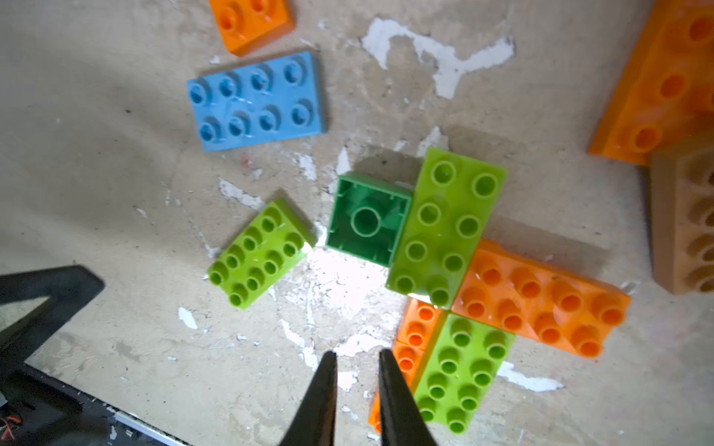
From the image, the width of the lime green brick at 276,240 is estimated at 3.0 centimeters.
Between the blue brick at 256,104 and the lime green brick at 276,240, the distance is 6.3 centimeters.
